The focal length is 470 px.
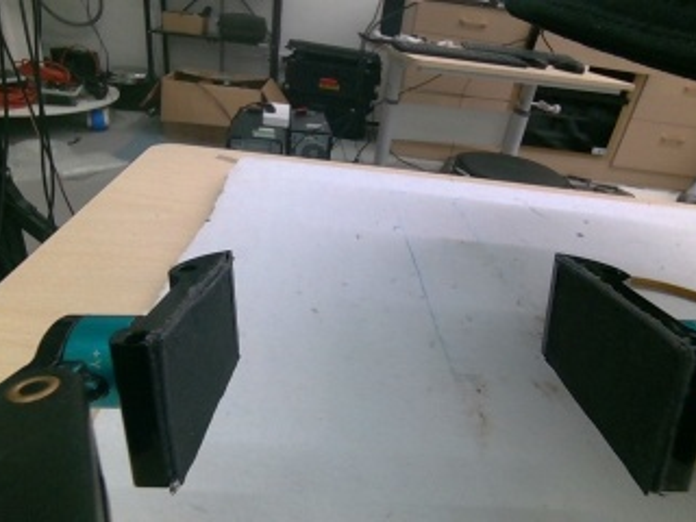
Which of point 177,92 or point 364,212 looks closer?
point 364,212

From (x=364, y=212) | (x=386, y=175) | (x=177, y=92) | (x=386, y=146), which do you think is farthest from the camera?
(x=177, y=92)

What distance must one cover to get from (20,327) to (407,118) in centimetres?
181.8

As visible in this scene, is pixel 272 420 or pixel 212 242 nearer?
pixel 272 420

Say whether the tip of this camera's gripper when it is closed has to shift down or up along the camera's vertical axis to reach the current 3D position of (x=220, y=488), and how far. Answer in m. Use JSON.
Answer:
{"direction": "down", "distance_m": 0.064}

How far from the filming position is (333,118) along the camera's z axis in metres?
2.803

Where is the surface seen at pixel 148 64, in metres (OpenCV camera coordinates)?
(-1.186, -1.173, 2.792)

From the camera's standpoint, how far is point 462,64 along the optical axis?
1.399 metres

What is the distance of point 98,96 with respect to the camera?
97.36 inches

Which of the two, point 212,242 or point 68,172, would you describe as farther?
point 68,172

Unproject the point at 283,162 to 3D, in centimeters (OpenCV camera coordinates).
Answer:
(-5.9, -9.0, 43.1)

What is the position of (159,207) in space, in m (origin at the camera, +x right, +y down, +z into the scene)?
(-0.137, -0.039, 0.343)

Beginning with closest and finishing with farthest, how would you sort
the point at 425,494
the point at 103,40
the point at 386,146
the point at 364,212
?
the point at 425,494 → the point at 364,212 → the point at 386,146 → the point at 103,40

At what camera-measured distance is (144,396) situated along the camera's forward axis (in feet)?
0.225

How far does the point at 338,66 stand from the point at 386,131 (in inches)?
40.73

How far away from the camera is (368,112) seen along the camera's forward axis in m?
2.766

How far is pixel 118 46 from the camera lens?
281.0 centimetres

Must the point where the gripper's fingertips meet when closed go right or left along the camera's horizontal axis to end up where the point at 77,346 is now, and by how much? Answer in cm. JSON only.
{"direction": "left", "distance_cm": 5.2}

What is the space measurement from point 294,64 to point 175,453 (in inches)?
112.97

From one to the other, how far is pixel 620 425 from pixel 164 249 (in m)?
0.265

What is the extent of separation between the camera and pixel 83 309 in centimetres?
22.7

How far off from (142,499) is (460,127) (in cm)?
197.1

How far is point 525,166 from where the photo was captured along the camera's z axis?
135.5 cm

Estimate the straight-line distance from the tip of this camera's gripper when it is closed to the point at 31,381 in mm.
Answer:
73

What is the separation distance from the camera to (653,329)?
0.074m

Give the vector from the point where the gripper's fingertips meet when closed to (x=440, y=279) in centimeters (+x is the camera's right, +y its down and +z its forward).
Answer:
(4.5, 0.3, 16.5)

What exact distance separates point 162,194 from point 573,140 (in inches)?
113.63
